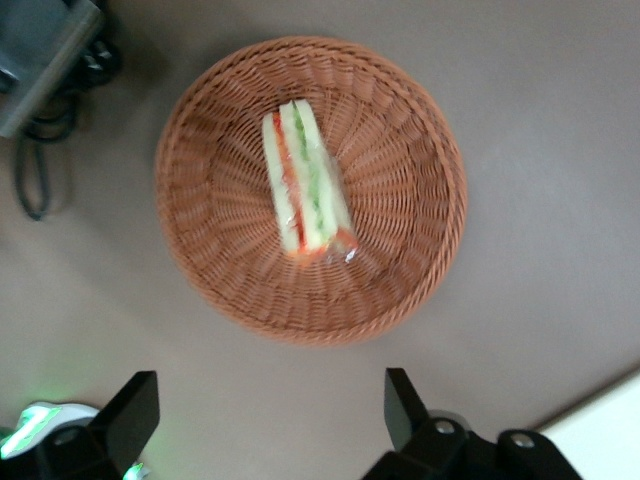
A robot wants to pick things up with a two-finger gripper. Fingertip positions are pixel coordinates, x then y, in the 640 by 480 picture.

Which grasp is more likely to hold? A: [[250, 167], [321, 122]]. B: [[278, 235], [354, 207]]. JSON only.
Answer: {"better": "B", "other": "slips"}

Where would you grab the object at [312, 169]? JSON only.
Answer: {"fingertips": [[259, 219], [359, 189]]}

